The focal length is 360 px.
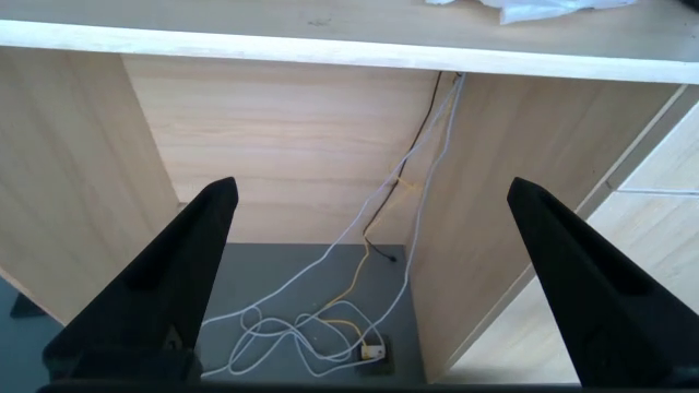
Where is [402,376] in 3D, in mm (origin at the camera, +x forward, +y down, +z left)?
(1081, 517, -148)

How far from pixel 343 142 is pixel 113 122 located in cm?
54.5

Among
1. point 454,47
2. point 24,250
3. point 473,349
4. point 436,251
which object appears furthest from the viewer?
point 436,251

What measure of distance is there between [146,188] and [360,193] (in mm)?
605

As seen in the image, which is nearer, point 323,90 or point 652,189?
point 652,189

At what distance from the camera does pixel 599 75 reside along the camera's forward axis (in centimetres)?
28.5

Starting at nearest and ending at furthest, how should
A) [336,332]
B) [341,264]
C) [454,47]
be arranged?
[454,47], [336,332], [341,264]

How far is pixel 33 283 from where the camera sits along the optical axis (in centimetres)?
58.9

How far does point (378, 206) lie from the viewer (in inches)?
47.36

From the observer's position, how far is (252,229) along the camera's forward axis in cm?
126.8

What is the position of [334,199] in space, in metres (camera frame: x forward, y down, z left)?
(1.169, -0.013, 0.058)

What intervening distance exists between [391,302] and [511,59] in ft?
3.386

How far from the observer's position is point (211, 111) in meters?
0.912

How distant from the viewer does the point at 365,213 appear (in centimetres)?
122.2

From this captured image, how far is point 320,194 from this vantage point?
1.153 m

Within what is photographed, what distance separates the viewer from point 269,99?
0.896 metres

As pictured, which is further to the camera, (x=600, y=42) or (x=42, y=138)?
(x=42, y=138)

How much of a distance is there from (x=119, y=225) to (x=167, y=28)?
0.708 meters

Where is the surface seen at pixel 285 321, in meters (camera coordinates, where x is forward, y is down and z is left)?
(1.149, 0.376, 0.214)

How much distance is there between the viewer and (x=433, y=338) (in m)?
1.024

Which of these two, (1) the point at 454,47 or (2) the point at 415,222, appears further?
(2) the point at 415,222

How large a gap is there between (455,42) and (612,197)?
28.1cm

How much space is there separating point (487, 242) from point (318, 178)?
0.556m
